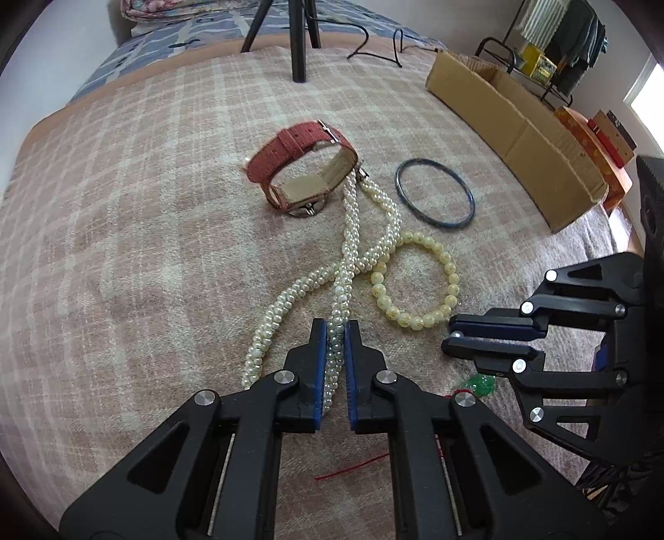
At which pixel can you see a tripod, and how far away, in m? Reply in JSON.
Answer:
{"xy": [298, 42], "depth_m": 0.212}

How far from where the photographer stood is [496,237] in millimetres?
175

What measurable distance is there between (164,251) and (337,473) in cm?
15.8

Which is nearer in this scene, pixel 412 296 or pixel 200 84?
pixel 412 296

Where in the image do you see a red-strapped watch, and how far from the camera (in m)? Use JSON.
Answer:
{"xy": [303, 165], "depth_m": 0.174}

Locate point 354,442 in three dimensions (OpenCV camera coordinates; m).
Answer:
(0.011, 0.092, 0.106)

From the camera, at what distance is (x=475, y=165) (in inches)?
8.24

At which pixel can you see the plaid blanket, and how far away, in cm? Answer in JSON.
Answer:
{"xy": [145, 229], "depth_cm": 13.4}

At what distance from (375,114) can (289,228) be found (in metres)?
0.157

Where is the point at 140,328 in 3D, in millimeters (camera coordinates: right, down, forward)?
(-108, 37, 110)

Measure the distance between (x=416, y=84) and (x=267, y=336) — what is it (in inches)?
13.91

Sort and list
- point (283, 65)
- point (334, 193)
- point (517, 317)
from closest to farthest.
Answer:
point (517, 317), point (334, 193), point (283, 65)

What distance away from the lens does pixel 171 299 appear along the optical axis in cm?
12.1

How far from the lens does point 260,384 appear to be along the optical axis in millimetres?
76

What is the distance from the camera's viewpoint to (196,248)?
0.136 meters

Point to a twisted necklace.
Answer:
(353, 249)

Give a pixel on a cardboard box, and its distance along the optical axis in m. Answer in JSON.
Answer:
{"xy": [519, 136], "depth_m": 0.187}

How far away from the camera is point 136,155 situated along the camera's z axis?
0.159 meters

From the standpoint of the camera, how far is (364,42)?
0.330 m

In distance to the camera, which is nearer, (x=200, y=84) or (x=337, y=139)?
(x=337, y=139)

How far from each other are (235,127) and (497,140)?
267 millimetres

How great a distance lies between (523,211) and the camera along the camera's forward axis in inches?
7.73
